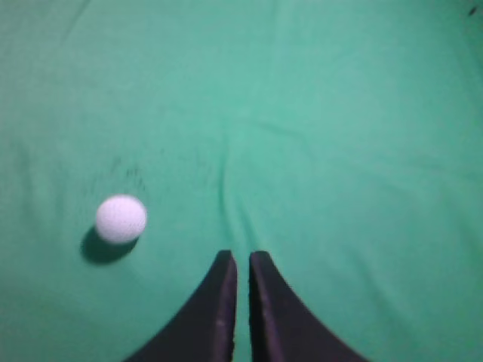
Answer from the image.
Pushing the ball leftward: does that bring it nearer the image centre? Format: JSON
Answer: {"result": "no"}
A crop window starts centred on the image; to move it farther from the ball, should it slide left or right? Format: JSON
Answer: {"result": "right"}
